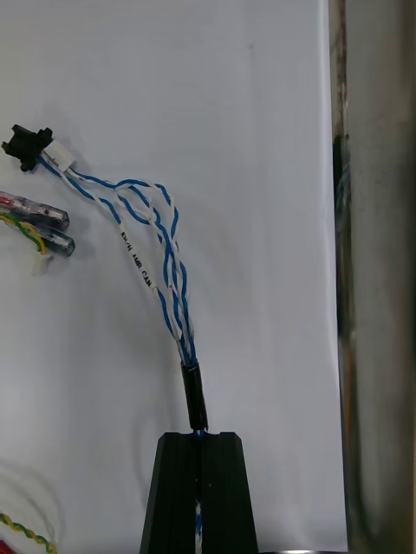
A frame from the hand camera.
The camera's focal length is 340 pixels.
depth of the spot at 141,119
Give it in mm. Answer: It's 108 mm away.
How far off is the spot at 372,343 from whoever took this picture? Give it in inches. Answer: About 5 in.
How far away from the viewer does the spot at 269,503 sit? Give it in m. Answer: The depth is 0.14 m.
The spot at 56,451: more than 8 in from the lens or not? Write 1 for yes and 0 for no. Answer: 0
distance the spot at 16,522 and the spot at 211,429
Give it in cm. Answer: I get 9 cm.
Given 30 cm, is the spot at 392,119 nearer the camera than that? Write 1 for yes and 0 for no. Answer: 1
